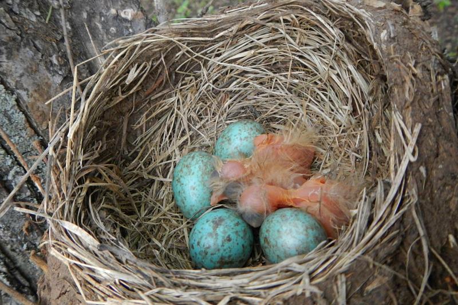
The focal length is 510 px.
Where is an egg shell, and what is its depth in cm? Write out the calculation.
Pixel: (289, 234)
Opposite edges: (260, 241), (321, 226)
Span in pixels = sqrt((321 - 260)**2 + (241 - 226)**2) = 63 px
Physical span ~ 2.4 cm
Depth = focal length * physical span / span in pixels = 510 * 2.4 / 63 = 19.4 cm
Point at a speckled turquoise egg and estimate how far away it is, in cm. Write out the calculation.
Pixel: (193, 183)
Opposite edges: (189, 217), (197, 151)
Span in pixels = sqrt((197 - 189)**2 + (217 - 151)**2) = 66 px
Physical span ~ 2.9 cm
Depth = focal length * physical span / span in pixels = 510 * 2.9 / 66 = 22.4 cm
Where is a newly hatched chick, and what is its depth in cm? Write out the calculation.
Pixel: (300, 197)
Opposite edges: (237, 202), (350, 202)
Span in pixels = 350 - 237 = 113 px
Physical span ~ 4.6 cm
Depth = focal length * physical span / span in pixels = 510 * 4.6 / 113 = 20.8 cm
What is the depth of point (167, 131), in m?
0.255
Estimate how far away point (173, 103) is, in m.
0.256
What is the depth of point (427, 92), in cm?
18.9
